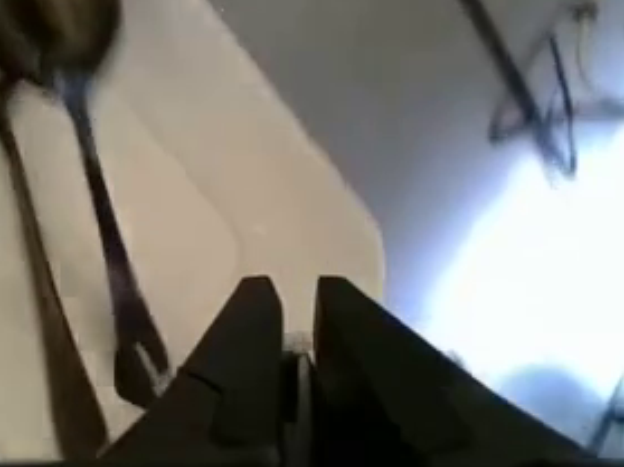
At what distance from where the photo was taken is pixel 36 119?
25.6 centimetres

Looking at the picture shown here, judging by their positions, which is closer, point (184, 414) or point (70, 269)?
point (184, 414)

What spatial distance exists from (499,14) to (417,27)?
325 millimetres

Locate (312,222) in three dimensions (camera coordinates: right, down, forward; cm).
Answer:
(-0.1, -0.4, 27.5)

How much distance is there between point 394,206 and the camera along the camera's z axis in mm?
1648

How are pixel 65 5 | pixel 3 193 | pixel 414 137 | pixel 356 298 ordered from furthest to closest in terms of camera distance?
pixel 414 137, pixel 3 193, pixel 65 5, pixel 356 298

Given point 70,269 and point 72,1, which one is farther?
point 70,269

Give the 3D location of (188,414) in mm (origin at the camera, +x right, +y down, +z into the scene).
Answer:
(-11, 17, 67)

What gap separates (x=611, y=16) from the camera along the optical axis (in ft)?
7.387

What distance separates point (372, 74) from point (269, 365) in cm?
155.6

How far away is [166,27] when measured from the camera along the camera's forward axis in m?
0.226

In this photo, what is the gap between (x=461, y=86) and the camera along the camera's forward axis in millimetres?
1797

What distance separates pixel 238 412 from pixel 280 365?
1.2 centimetres

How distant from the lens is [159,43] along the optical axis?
0.228 metres

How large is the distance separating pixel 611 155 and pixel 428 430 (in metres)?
2.365

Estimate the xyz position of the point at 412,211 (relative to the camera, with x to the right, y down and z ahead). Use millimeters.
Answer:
(220, -52, 1688)

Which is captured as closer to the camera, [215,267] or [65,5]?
[65,5]

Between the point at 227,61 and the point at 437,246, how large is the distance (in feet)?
5.057

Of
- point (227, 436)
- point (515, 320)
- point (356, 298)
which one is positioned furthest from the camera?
point (515, 320)

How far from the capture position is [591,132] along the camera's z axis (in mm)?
2180

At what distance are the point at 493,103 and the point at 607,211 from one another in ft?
1.990

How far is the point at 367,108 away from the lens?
1584 mm

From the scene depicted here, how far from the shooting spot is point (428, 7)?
170.5 centimetres
